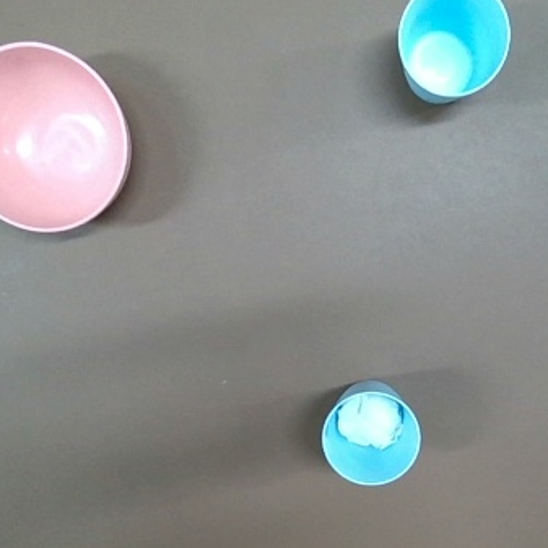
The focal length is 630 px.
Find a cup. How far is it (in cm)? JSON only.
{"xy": [452, 30], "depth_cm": 49.6}
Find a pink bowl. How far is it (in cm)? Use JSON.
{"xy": [38, 130], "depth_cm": 50.9}
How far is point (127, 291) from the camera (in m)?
0.548
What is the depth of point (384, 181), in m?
0.528
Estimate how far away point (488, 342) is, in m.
0.559
